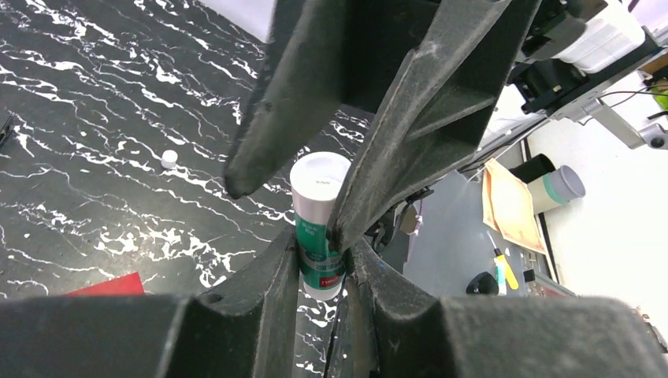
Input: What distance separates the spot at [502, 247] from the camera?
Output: Around 34 inches
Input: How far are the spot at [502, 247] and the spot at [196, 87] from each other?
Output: Around 31 inches
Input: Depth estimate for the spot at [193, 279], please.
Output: Around 18 inches
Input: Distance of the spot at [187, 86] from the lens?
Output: Around 24 inches
